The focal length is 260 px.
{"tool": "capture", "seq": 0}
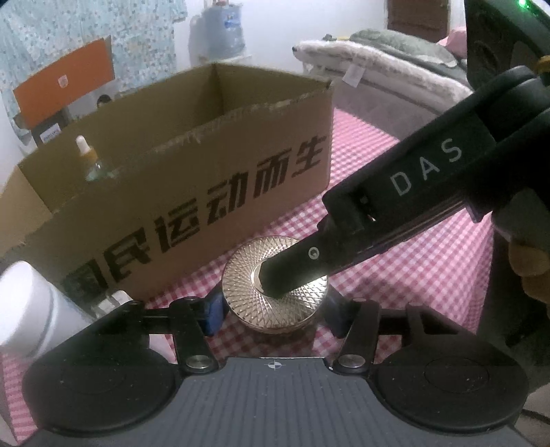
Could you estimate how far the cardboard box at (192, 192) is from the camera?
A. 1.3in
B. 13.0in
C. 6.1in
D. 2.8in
C.
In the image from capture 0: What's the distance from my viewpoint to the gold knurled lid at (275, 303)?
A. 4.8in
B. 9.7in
A.
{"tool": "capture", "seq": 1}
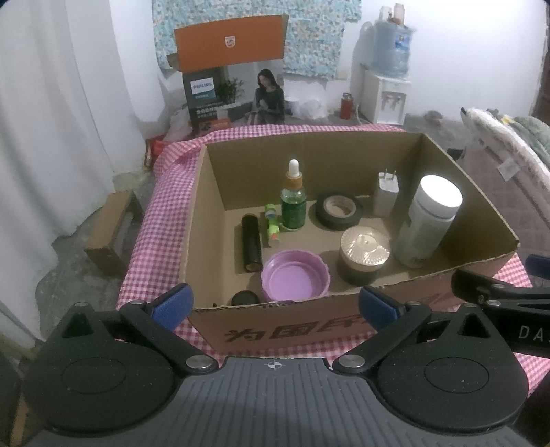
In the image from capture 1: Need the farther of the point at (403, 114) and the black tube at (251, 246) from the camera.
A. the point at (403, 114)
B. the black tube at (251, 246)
A.
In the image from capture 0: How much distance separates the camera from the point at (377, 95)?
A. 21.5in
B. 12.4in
A.
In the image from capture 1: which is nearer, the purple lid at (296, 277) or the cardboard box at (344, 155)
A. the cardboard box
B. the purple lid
B.
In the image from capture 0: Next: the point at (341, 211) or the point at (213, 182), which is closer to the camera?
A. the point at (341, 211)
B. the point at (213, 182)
A.
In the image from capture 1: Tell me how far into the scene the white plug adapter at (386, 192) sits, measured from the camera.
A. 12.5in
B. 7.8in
A.
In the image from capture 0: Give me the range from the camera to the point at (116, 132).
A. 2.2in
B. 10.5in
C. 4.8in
B.
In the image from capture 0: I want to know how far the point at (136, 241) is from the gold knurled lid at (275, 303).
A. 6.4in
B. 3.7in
B.
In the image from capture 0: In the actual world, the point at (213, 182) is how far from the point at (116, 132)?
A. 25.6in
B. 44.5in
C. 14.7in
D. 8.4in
D.
